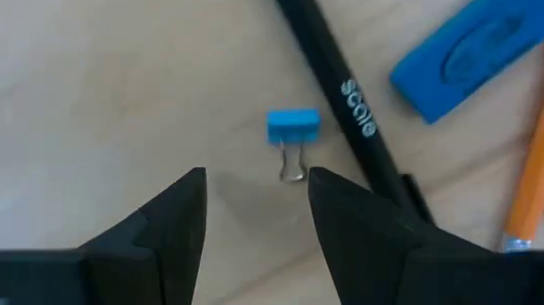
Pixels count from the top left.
Split the photo with one vertical cut so the small blue clip at (292, 139) and the blue eraser at (471, 39) land in different parts: is the blue eraser at (471, 39) in the left or right part?
right
If the items were numbered upward starting from the bottom of the picture, which of the black pen at (329, 90) or the orange pencil at (533, 182) gets the larger number?
the black pen
Seen from the camera, does reaching the small blue clip at (292, 139) from its left put the hand between the blue eraser at (471, 39) and the small blue clip at (292, 139)?
no
